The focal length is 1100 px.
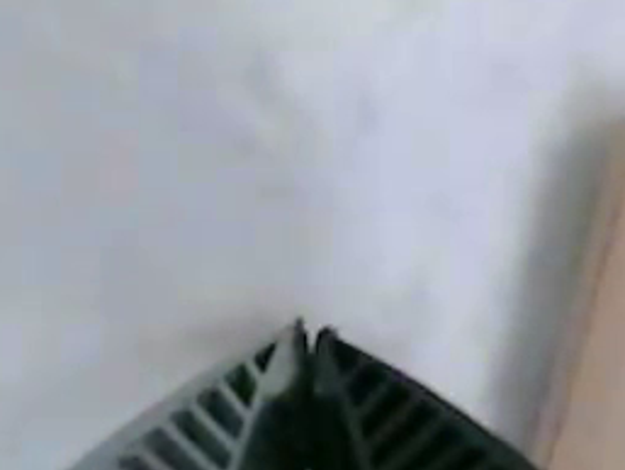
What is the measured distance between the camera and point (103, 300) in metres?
0.123

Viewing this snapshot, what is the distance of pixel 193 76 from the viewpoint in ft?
0.373

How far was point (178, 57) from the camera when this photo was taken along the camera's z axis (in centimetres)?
11.3

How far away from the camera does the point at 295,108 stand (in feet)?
0.375

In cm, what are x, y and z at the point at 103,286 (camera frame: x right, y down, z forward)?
(-2.3, 0.6, 12.2)

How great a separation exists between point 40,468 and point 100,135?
41mm

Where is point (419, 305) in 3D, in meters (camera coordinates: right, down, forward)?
(0.012, 0.008, 0.120)

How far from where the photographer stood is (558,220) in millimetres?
116

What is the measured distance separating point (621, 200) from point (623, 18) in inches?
0.74

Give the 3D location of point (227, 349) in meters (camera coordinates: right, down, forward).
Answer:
(-0.009, 0.013, 0.124)

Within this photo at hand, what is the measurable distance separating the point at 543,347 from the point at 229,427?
36 millimetres

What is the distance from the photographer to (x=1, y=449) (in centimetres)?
13.0

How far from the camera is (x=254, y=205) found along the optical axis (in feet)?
0.387

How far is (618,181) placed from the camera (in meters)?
0.113

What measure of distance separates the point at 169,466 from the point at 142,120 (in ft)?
0.119

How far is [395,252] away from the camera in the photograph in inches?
4.67
